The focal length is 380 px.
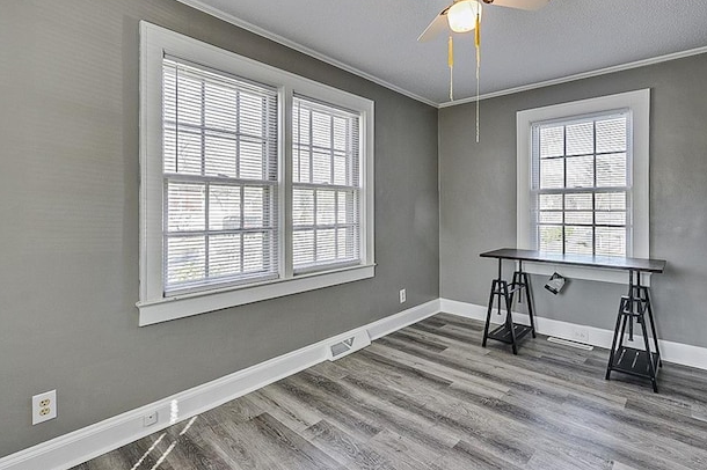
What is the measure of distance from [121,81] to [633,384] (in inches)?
150

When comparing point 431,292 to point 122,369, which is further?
point 431,292

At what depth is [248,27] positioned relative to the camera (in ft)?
8.40

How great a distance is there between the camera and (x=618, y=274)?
330 cm

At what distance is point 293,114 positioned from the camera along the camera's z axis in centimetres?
292

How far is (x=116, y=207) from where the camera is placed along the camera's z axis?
204cm

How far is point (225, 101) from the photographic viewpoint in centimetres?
251

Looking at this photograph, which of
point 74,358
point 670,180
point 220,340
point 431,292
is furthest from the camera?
point 431,292

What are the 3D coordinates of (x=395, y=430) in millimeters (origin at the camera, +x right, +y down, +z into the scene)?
(246, 1130, 2187)

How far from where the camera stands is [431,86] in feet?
12.3

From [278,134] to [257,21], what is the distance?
2.41 ft

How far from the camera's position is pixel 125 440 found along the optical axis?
2066 millimetres

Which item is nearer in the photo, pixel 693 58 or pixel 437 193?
pixel 693 58

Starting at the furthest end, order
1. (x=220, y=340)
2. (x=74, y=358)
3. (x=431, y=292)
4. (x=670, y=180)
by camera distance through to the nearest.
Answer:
(x=431, y=292) → (x=670, y=180) → (x=220, y=340) → (x=74, y=358)

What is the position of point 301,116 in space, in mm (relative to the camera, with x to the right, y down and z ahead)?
(-407, -942, 2997)

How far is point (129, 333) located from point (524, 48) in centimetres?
331

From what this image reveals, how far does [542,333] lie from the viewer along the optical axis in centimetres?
374

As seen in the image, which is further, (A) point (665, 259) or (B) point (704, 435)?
(A) point (665, 259)

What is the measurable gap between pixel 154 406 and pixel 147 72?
1892 mm

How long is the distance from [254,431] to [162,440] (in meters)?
0.48

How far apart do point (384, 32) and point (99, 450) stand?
3.04m

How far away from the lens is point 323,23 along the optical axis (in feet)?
8.31

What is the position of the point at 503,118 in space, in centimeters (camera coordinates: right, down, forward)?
(158, -123, 394)
